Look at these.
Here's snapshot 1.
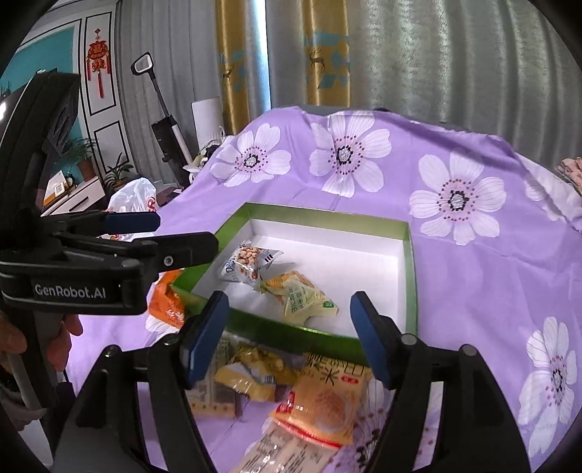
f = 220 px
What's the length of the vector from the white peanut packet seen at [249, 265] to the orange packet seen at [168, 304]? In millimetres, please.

approximately 127 mm

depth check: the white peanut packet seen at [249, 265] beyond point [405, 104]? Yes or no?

no

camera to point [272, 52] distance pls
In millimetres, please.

approximately 784 mm

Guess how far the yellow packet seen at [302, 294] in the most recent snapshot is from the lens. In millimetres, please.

approximately 264 mm

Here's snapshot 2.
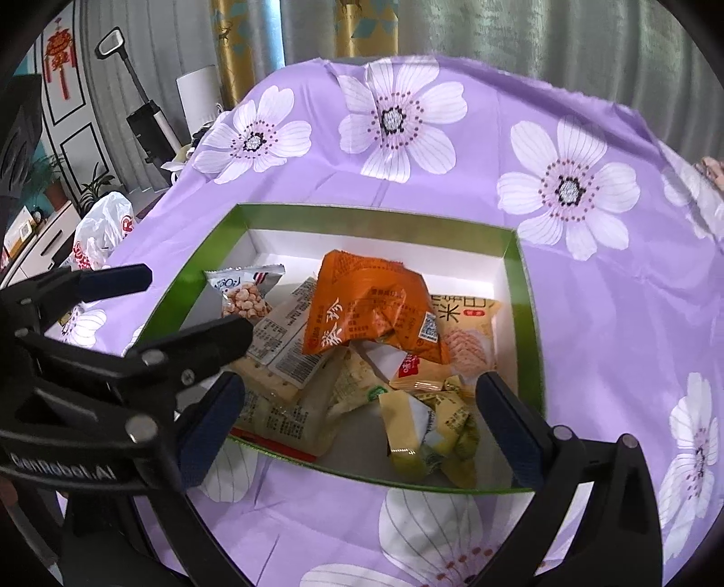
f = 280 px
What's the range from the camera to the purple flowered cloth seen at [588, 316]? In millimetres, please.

approximately 223 mm

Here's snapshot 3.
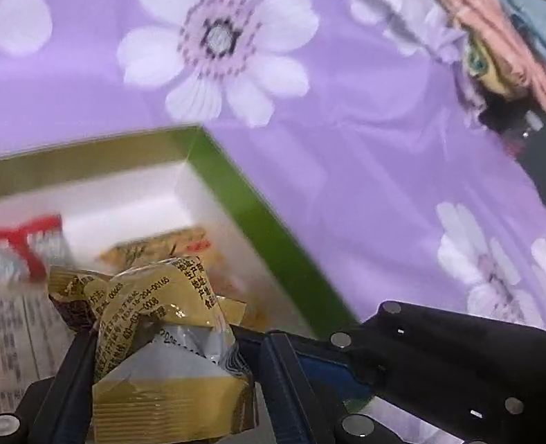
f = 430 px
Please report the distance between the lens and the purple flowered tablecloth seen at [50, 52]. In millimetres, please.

approximately 373 mm

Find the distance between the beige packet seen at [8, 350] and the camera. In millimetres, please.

approximately 152 mm

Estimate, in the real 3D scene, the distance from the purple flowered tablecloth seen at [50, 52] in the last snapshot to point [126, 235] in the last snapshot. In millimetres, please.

approximately 245 mm

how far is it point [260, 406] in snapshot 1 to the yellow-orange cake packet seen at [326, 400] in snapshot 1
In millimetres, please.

approximately 73 mm

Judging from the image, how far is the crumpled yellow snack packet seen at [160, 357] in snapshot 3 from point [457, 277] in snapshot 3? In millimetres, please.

approximately 402 mm

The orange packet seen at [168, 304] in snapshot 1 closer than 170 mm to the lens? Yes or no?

no

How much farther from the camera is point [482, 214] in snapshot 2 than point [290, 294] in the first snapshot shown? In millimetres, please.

97 mm

